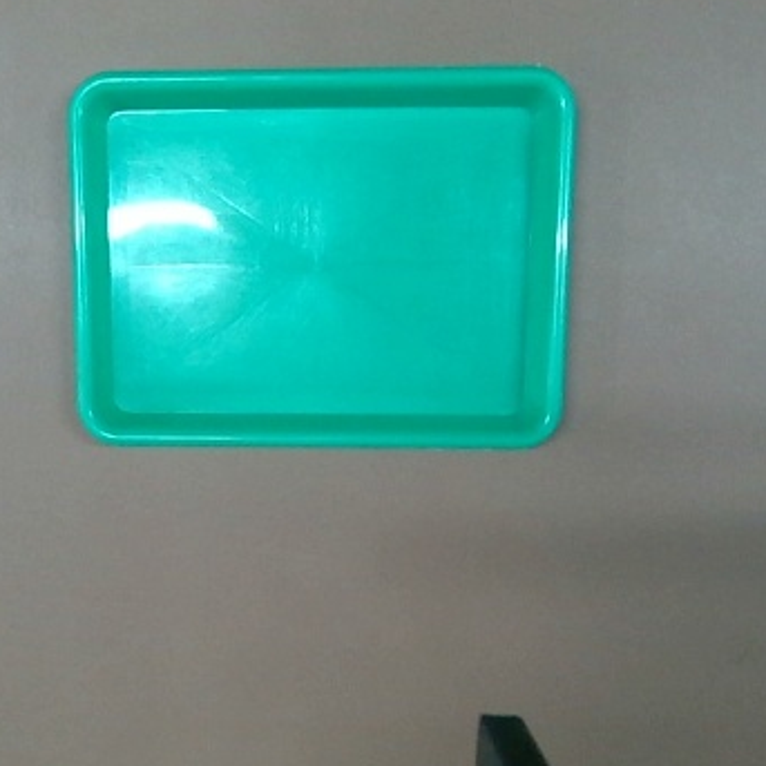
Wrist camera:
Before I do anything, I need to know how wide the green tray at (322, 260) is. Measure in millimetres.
340 millimetres

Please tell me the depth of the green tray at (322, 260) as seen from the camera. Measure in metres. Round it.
0.61 metres

